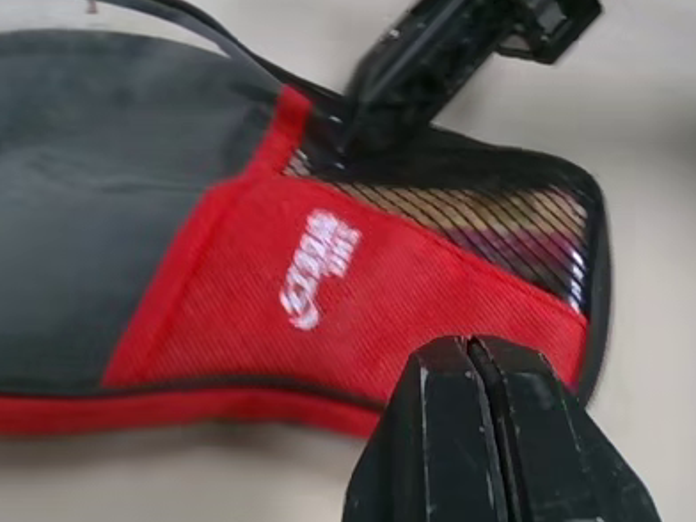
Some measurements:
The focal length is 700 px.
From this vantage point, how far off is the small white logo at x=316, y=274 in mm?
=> 190
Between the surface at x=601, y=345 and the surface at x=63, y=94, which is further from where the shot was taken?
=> surface at x=63, y=94
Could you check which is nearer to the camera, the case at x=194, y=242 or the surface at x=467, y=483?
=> surface at x=467, y=483
